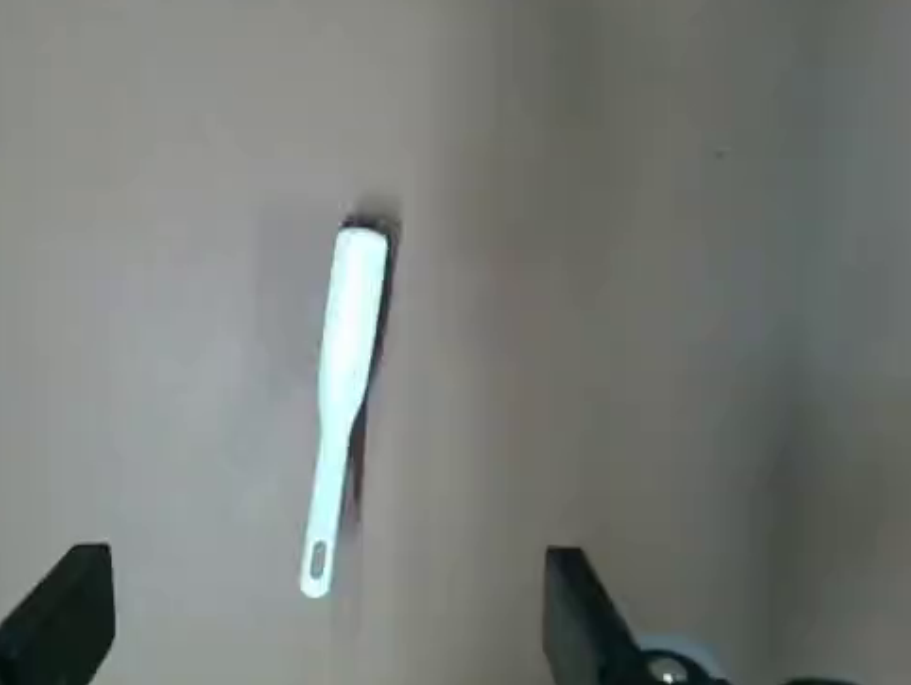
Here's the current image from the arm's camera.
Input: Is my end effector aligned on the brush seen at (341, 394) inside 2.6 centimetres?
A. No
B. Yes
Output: A. No
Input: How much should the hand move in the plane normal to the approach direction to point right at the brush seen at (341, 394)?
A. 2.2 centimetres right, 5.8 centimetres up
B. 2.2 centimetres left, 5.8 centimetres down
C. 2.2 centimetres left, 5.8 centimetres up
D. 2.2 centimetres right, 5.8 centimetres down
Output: B. 2.2 centimetres left, 5.8 centimetres down
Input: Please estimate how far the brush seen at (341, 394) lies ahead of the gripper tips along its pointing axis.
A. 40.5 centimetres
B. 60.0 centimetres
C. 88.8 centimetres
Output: A. 40.5 centimetres
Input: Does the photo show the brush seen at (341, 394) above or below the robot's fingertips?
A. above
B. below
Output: A. above
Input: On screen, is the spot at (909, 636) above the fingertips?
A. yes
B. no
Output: B. no
